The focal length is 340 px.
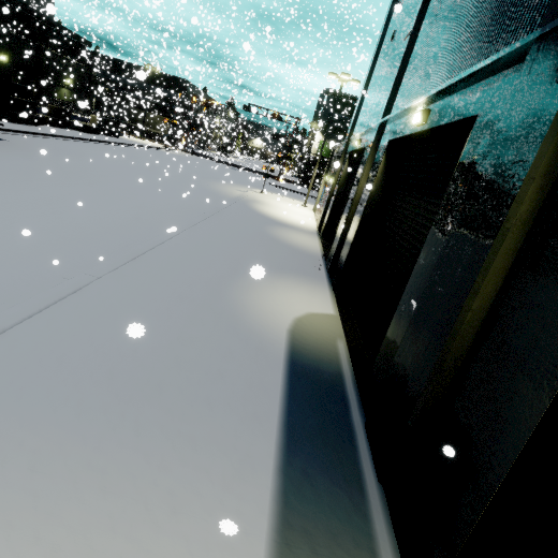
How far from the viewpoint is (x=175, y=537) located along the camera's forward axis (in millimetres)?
2905

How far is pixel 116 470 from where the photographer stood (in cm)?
327

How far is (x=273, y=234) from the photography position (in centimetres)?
1467

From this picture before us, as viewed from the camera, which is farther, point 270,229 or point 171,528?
point 270,229

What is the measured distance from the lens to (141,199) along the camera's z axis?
49.1 feet

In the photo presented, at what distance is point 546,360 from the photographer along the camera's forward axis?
2508mm

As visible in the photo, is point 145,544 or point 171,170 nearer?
point 145,544

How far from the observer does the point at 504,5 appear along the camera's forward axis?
15.1 feet

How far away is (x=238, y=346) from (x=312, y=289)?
165 inches

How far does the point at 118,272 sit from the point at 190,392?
12.3 feet

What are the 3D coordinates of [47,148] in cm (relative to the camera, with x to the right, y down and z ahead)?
(-1409, -798, 2031)

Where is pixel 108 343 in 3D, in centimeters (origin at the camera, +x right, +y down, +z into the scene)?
(-241, 90, 488)

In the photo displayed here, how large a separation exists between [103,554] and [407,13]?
16.0 m

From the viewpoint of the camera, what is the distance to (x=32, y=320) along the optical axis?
4861mm

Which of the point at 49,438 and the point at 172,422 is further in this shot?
the point at 172,422

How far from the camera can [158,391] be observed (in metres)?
4.32

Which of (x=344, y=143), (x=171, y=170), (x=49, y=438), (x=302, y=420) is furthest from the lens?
(x=171, y=170)

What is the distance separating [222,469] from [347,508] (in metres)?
1.32

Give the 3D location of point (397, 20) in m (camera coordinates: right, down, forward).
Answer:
(4.87, -10.66, 13.59)

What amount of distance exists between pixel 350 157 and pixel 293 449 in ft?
50.5

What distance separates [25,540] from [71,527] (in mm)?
290

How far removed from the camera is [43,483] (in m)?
2.98

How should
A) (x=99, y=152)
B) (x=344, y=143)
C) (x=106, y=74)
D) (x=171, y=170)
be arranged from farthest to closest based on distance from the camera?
(x=106, y=74) > (x=171, y=170) > (x=99, y=152) > (x=344, y=143)
